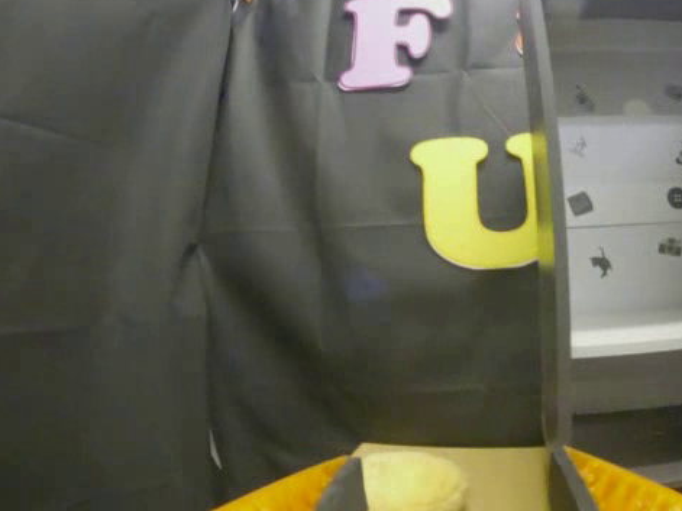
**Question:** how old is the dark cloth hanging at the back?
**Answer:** can't tell its age from a photo

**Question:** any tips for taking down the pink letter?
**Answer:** grip its edge gently, don't bend it

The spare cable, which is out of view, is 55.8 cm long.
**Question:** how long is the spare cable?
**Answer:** 55.8 cm

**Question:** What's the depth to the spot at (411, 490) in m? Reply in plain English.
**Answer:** The spot at (411, 490) is at a depth of 0.610 meters.

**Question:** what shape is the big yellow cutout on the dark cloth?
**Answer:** It's shaped like a capital letter U.

